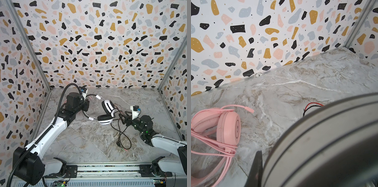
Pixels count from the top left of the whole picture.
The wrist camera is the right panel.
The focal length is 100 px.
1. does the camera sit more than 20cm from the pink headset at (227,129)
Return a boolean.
True
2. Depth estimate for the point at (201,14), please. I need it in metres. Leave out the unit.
0.283
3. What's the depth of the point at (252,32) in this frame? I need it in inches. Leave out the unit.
15.8
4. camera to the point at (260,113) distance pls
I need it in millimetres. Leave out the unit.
394
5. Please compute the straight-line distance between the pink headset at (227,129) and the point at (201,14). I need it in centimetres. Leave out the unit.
32.5
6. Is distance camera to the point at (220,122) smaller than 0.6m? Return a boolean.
True
